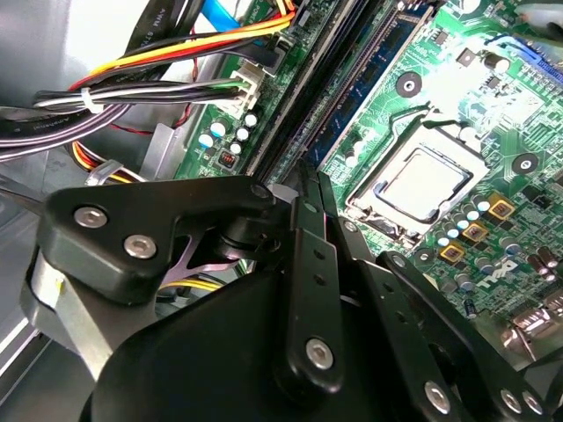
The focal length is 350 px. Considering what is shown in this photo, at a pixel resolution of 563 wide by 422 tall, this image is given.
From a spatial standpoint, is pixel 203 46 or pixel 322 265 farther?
pixel 203 46

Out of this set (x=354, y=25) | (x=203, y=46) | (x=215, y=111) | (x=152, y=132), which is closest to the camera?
(x=203, y=46)

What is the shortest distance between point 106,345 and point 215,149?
0.456 feet

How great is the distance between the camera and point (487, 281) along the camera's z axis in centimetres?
22.1

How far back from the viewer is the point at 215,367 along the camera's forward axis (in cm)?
6.0

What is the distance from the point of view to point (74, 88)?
0.415ft

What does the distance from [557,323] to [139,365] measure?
26.3 cm

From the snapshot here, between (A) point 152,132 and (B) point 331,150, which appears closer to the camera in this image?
(B) point 331,150

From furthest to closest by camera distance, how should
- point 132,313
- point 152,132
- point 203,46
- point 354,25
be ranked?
point 152,132
point 354,25
point 203,46
point 132,313

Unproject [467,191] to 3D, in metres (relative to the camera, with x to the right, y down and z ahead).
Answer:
(0.099, -0.009, 0.184)

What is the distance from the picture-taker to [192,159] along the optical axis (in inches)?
7.84

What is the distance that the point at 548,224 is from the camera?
0.194 meters

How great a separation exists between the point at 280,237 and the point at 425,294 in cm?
4.9

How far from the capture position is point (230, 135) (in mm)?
181

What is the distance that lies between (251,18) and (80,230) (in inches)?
5.04

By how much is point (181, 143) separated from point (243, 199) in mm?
110

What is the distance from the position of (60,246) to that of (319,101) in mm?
133

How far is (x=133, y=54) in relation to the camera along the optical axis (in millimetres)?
121

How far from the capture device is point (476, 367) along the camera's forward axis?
0.085 metres

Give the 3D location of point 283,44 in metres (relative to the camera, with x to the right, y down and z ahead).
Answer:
(0.001, -0.071, 0.149)

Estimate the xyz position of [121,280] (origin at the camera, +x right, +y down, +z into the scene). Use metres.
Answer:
(-0.031, 0.014, 0.068)

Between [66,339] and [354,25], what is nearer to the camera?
[66,339]

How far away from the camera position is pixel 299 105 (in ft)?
0.559
